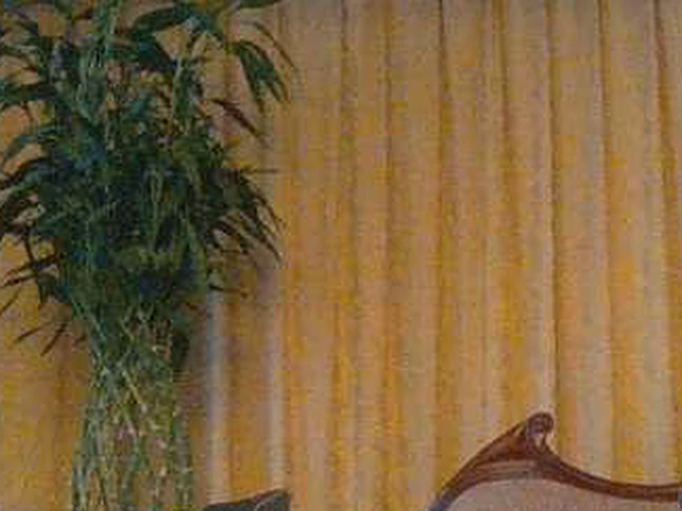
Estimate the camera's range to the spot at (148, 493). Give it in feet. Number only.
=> 6.9
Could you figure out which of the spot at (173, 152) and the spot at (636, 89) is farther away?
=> spot at (636, 89)
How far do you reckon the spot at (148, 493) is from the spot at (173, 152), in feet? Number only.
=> 2.8
